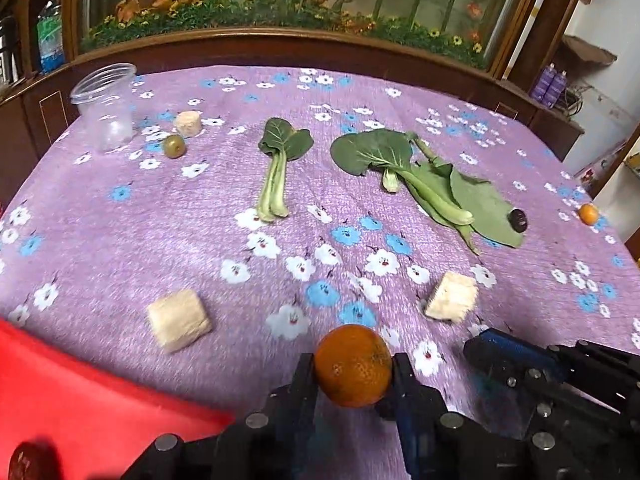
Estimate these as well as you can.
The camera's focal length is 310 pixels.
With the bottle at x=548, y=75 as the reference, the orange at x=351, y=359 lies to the left in the picture.
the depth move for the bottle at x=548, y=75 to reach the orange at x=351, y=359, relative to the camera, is closer
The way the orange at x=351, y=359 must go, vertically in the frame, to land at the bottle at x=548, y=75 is up.
